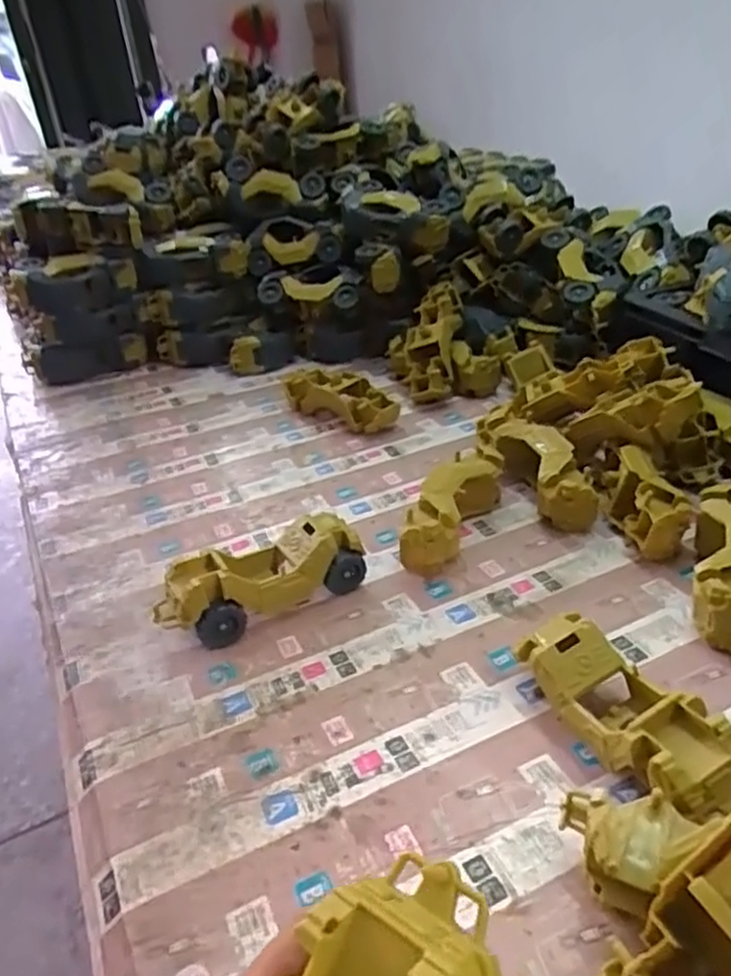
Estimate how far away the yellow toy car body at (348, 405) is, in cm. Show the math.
Edges: (285, 378), (398, 418)
True span ≈ 14.9 cm
Span in the image = √((398 − 285)² + (418 − 378)²) = 120 px
Focal length ≈ 720 px
Distance = focal length × true span ÷ span in the image = 720 × 14.9 ÷ 120 = 89.4 cm
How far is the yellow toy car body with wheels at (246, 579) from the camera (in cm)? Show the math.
Edges: (152, 620), (362, 544)
True span ≈ 18.1 cm
Span in the image = √((362 − 152)² + (620 − 544)²) = 223 px
Distance = focal length × true span ÷ span in the image = 720 × 18.1 ÷ 223 = 58.4 cm
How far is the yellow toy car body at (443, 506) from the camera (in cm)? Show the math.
Edges: (490, 454), (402, 564)
True span ≈ 12.7 cm
Span in the image = √((490 − 402)² + (564 − 454)²) = 141 px
Distance = focal length × true span ÷ span in the image = 720 × 12.7 ÷ 141 = 64.9 cm
